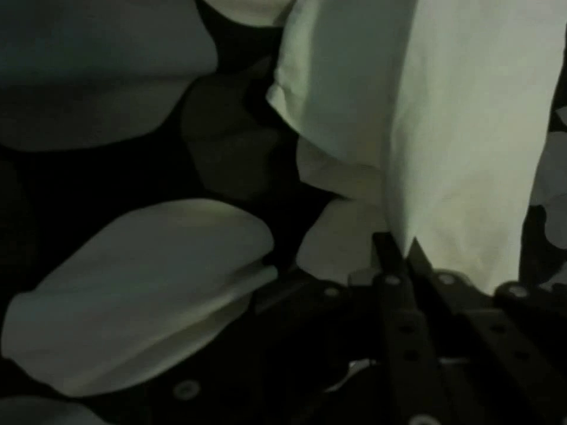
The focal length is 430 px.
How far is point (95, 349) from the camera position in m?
0.18

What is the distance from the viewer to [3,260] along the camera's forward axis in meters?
0.16

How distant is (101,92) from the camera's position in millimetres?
167

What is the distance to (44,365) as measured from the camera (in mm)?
177

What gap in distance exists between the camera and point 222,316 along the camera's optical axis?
0.21 meters

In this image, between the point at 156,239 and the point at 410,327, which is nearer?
the point at 410,327

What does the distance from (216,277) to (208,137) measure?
6.3 centimetres

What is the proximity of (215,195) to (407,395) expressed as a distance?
0.14 metres

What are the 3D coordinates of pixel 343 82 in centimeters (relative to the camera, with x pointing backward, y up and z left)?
(-16.8, 5.1, -2.4)

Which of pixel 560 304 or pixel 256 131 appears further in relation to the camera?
pixel 256 131

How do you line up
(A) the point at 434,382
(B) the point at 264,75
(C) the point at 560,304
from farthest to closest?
(B) the point at 264,75, (C) the point at 560,304, (A) the point at 434,382

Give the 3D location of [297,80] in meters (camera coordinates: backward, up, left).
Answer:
(-0.173, 0.053, -0.006)

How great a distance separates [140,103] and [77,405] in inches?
5.39

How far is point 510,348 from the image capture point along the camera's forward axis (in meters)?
0.09

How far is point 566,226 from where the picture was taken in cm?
46.7

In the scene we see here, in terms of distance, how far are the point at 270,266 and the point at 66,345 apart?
92 mm

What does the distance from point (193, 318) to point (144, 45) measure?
115 mm

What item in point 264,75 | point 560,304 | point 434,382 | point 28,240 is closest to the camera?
point 434,382

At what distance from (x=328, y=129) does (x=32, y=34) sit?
108mm

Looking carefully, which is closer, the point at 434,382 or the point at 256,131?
the point at 434,382

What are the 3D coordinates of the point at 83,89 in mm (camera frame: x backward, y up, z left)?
(-165, 45, 73)

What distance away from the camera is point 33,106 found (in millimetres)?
161

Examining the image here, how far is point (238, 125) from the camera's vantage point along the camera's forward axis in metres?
0.19
